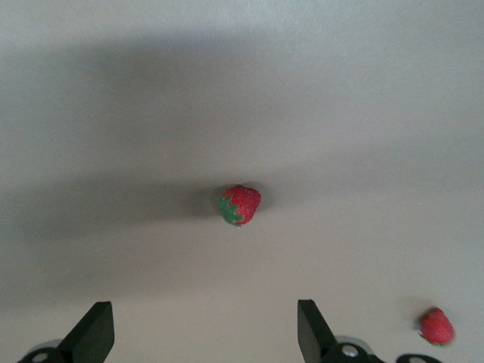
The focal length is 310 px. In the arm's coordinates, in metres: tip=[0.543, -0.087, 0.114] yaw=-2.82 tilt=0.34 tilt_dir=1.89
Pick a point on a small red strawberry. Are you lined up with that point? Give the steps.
Small red strawberry: pixel (239, 202)
Where the gripper would land: (212, 196)
Offset right in the picture ≈ 0.022 m
Offset up in the picture ≈ 0.004 m
Picture right, in the arm's axes = (cos(yaw), sin(yaw)) = (cos(-2.82), sin(-2.82)) = (-0.949, -0.316)
Picture up, in the arm's axes = (-sin(yaw), cos(yaw)) = (0.316, -0.949)
Move = offset right · picture right + offset up · picture up = 0.022 · (-0.949, -0.316) + 0.004 · (0.316, -0.949) = (-0.020, -0.011) m
New position = tip + move = (0.543, -0.087) + (-0.020, -0.011) = (0.523, -0.098) m
Distance to move = √((-0.020)² + (-0.011)²) = 0.023 m
Lined up (within 0.02 m)? 0.023 ≥ 0.02, so no
